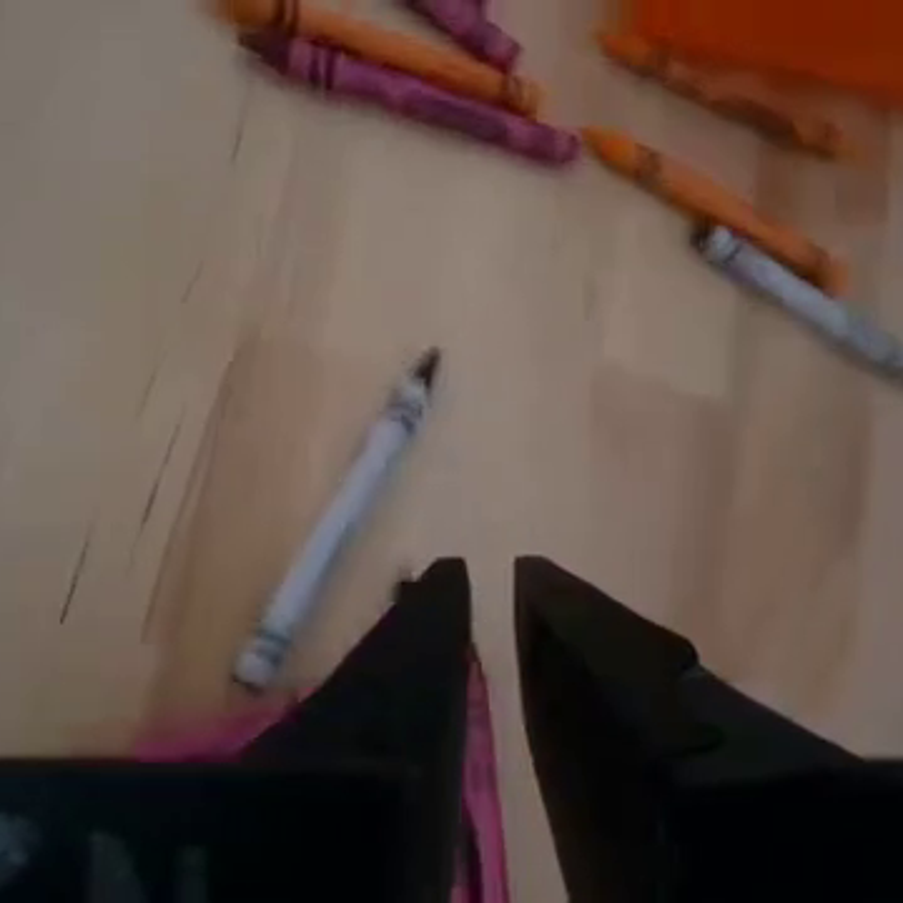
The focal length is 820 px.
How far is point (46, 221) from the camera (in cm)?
18.3
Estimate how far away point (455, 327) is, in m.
0.209
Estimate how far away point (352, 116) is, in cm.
21.0
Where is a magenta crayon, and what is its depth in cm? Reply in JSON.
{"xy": [324, 66], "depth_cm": 20.4}
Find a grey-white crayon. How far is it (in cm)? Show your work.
Pixel: (390, 435)
Endpoints: (245, 685), (437, 352)
Apparent size = √((437 - 245)² + (685 - 352)²) = 384 px
Physical size ≈ 9.2 cm
Distance from the camera = focal length × physical size / apparent size = 820 × 9.2 / 384 = 19.6 cm
